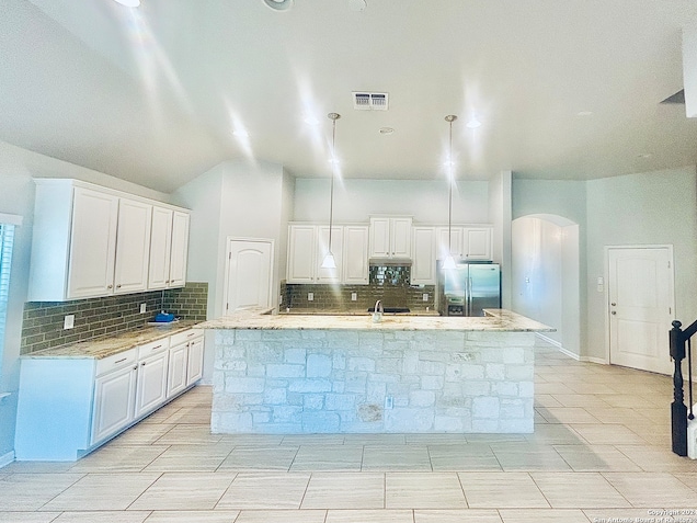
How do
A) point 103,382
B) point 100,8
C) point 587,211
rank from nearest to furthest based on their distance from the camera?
point 100,8
point 103,382
point 587,211

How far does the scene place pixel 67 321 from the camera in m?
3.39

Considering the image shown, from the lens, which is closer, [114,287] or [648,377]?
[114,287]

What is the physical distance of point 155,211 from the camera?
421 cm

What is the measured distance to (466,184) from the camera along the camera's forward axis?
20.4 ft

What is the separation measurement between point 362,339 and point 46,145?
10.8ft

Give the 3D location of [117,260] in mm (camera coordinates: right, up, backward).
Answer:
(-2381, 13, -3619)

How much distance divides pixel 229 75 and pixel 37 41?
121cm

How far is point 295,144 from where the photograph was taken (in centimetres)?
452

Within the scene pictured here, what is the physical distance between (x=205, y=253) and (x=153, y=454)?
271 cm

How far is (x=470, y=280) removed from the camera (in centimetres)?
530

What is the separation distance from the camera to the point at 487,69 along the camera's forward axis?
2.74 metres

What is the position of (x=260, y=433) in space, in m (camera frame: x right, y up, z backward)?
(-0.84, -1.64, -3.35)

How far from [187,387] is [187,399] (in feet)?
0.90

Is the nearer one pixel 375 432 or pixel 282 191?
pixel 375 432

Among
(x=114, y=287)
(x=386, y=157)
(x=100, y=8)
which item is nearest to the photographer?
(x=100, y=8)

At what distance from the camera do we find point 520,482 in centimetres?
263

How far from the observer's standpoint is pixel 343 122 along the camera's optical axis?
3815mm

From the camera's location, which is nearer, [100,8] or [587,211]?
[100,8]

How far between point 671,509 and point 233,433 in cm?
340

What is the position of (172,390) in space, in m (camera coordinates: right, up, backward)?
(-2.07, -1.52, -4.13)

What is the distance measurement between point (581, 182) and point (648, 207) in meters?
1.04

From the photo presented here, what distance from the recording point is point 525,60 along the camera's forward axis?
8.55 ft
